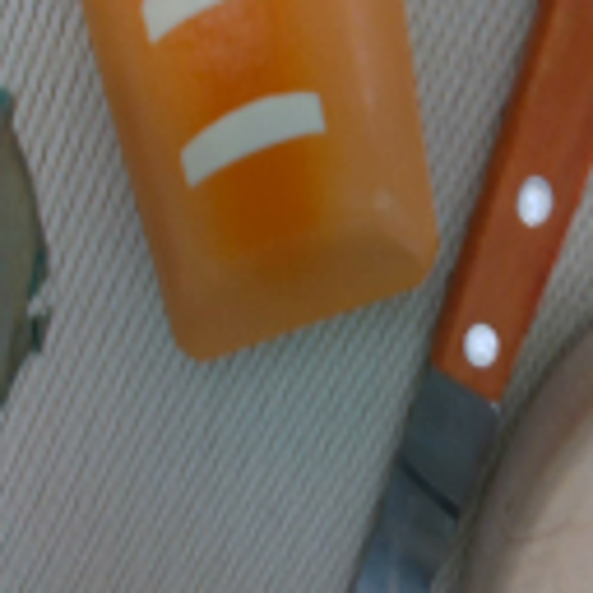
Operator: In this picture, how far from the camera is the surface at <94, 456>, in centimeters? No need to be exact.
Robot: 12 centimeters
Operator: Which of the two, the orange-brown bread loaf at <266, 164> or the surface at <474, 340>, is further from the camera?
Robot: the surface at <474, 340>
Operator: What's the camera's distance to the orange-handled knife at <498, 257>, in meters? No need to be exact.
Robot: 0.10 meters
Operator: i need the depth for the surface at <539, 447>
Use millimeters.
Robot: 108 millimeters
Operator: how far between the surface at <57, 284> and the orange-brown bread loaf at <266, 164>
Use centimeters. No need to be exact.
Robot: 5 centimeters
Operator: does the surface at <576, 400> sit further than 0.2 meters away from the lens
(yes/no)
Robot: no
